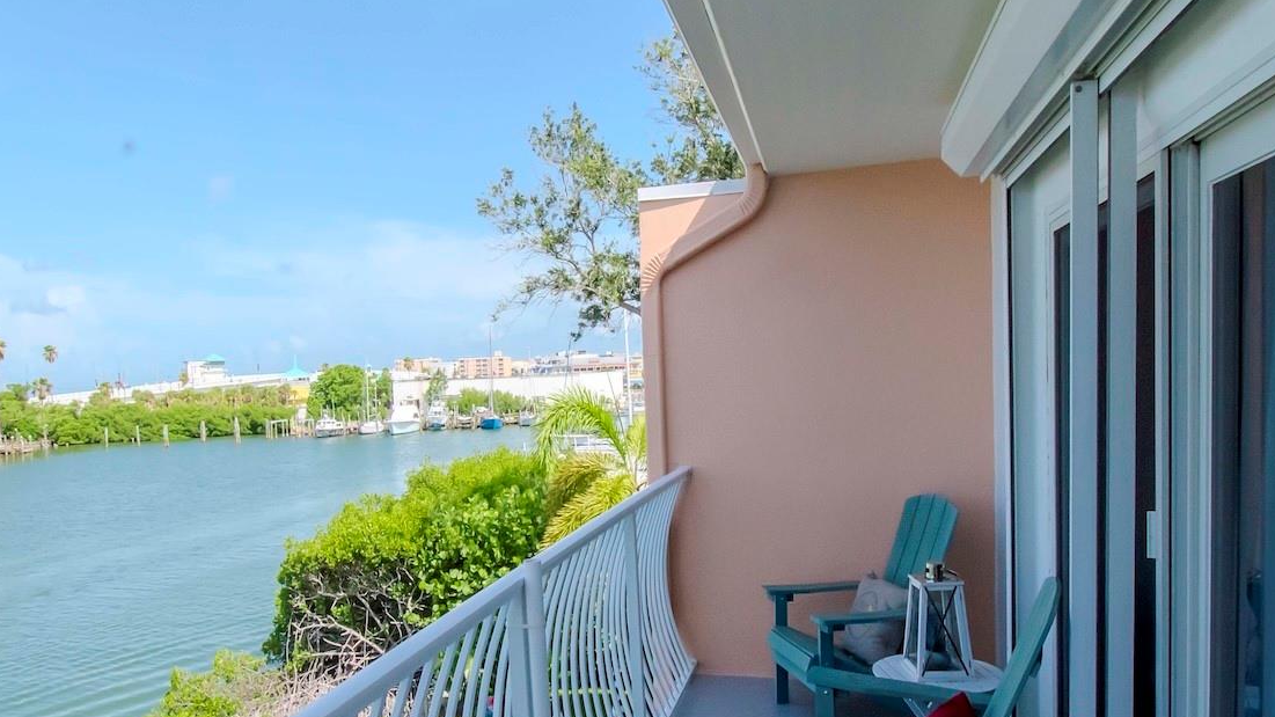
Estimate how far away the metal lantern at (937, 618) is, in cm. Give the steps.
Opposite edges: (939, 563), (937, 671)
Physical size ≈ 34.7 cm
Apparent size = sqrt((939 - 937)^2 + (671 - 563)^2) = 108 px
Focal length ≈ 940 px
Depth = focal length * physical size / apparent size = 940 * 34.7 / 108 = 302.0 cm
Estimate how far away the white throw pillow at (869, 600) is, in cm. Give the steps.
Opposite edges: (901, 584), (867, 665)
Physical size ≈ 35.6 cm
Apparent size = sqrt((901 - 867)^2 + (665 - 584)^2) = 88 px
Depth = focal length * physical size / apparent size = 940 * 35.6 / 88 = 380.3 cm
